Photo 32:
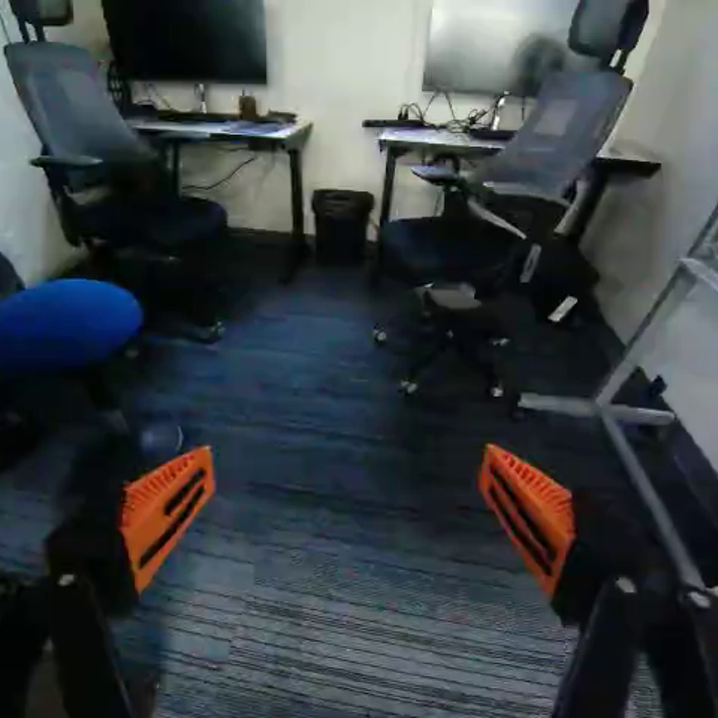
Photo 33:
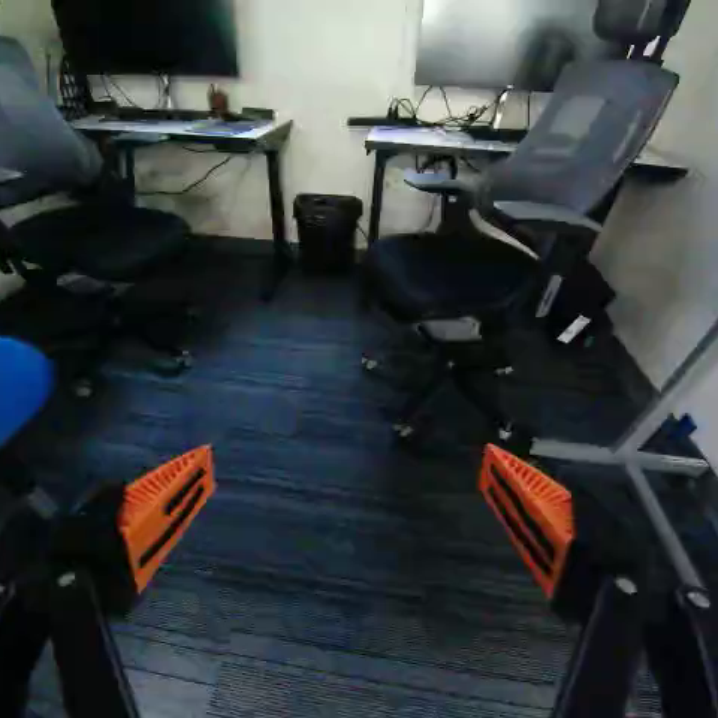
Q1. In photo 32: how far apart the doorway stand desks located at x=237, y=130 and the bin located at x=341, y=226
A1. 0.74 meters

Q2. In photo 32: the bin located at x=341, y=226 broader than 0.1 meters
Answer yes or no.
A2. Yes

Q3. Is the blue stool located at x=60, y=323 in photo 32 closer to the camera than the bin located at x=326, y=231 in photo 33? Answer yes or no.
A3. Yes

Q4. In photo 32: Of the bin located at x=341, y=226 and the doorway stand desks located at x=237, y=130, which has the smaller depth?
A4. The doorway stand desks

